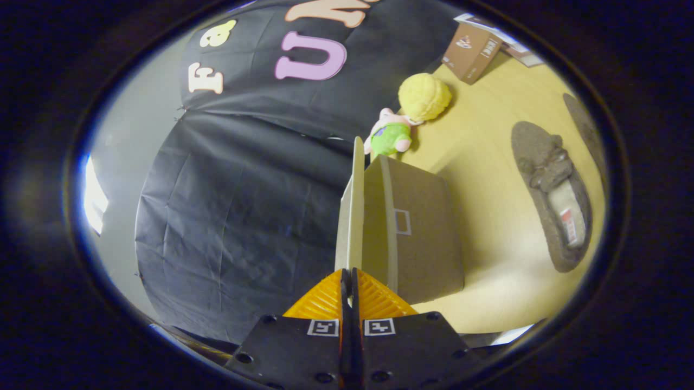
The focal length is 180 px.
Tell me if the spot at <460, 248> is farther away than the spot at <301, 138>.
no
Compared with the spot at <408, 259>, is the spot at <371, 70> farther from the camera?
yes
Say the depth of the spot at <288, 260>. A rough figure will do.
approximately 0.77 m
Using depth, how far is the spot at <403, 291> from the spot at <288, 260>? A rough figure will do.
approximately 0.72 m
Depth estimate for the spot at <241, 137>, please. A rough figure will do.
approximately 0.80 m
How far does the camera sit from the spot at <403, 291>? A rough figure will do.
approximately 0.18 m
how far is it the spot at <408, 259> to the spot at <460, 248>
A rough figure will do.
approximately 0.14 m
